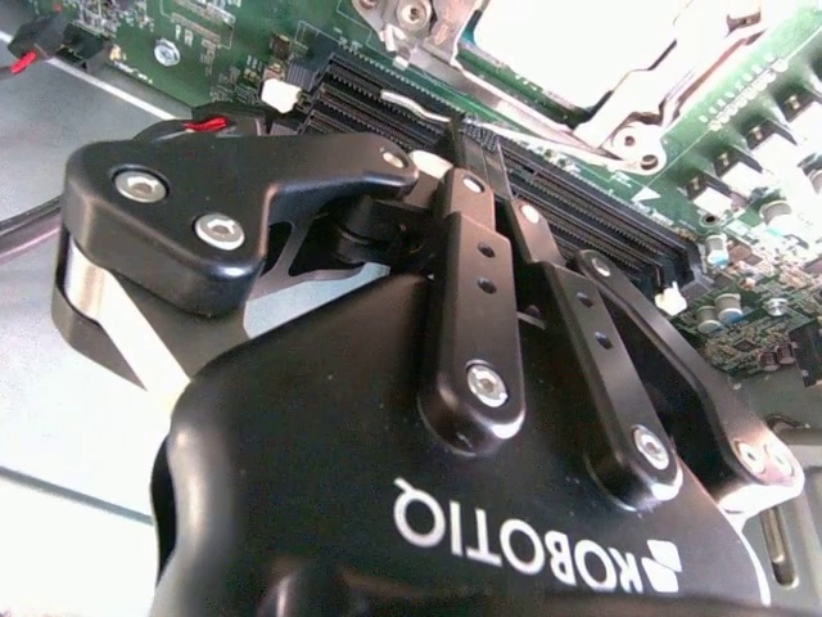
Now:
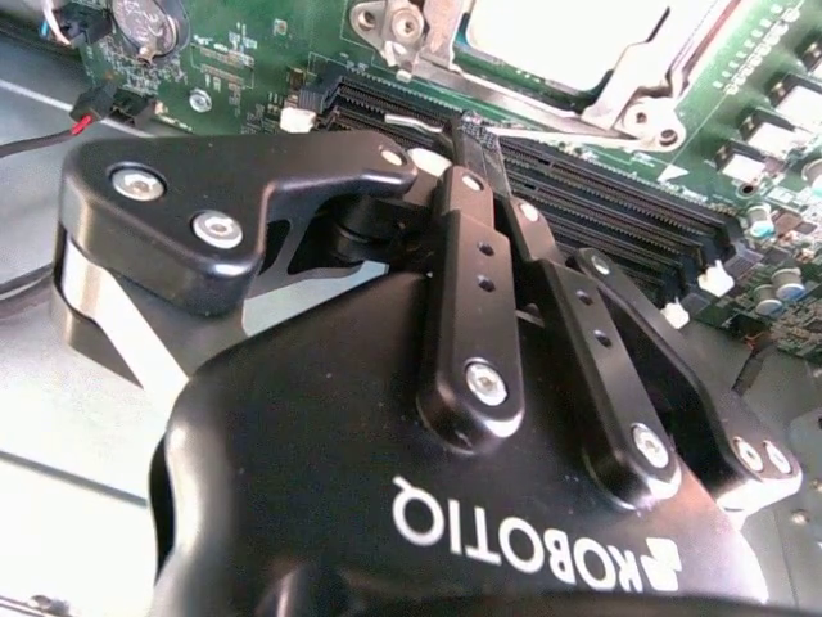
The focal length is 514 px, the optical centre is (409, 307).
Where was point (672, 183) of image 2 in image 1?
[644, 204]
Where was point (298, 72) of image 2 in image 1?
[284, 40]
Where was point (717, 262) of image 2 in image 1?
[673, 283]
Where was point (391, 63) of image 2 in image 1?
[389, 48]
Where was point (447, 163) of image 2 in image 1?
[448, 166]
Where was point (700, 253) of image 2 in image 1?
[659, 273]
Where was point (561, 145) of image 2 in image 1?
[547, 155]
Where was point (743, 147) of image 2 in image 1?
[714, 180]
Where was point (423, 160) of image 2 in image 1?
[424, 162]
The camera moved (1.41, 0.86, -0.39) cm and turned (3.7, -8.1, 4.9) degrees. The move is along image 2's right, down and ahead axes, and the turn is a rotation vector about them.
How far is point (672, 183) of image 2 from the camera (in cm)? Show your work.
In image 1: (644, 204)
Lens distortion: small
Without the rotation = (644, 204) rotated by (-3.7, 8.1, -4.9) degrees = (726, 207)
Disparity in x = 726 - 672 = 54 px
Pixels from centre = 726 - 409 = 317 px
Depth = (focal length * move right - pixels from centre * move ahead) / disparity = (514 * 1.41 - 317 * (-0.39)) / 54 = (724.74 - (-123.63)) / 54 = 848.37 / 54 = 15.7 cm
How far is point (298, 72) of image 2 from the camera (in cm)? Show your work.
In image 1: (284, 40)
Lens distortion: small
Without the rotation = (284, 40) rotated by (-3.7, 8.1, -4.9) degrees = (342, 95)
Disparity in x = 342 - 298 = 44 px
Pixels from centre = 342 - 409 = -67 px
Depth = (focal length * move right - pixels from centre * move ahead) / disparity = (514 * 1.41 - (-67) * (-0.39)) / 44 = (724.74 - 26.13) / 44 = 698.61 / 44 = 15.9 cm
